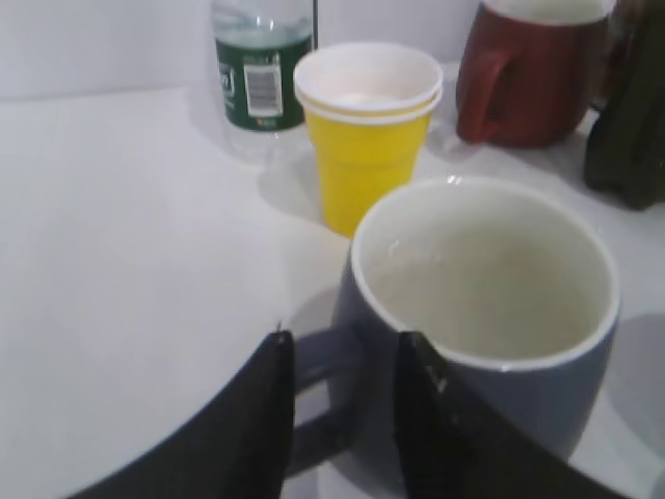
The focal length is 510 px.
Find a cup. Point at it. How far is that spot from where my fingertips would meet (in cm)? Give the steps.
Where the fingertips would meet: at (344, 383), depth ≈ 12.0 cm
Cup: at (530, 73), depth ≈ 31.1 cm
Forward = object depth − fingertip depth = 31.1 − 12.0 = 19.1 cm
Right of the fingertips ≈ 11.7 cm
Down from the fingertips ≈ -13.1 cm
Total distance = √(forward² + right² + down²) = √(19.1² + 11.7² + (-13.1)²) = 25.9 cm
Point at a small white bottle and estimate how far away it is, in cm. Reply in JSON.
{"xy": [262, 35], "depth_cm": 28.1}
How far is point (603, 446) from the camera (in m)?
0.190
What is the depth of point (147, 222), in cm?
28.8
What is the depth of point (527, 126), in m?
0.334
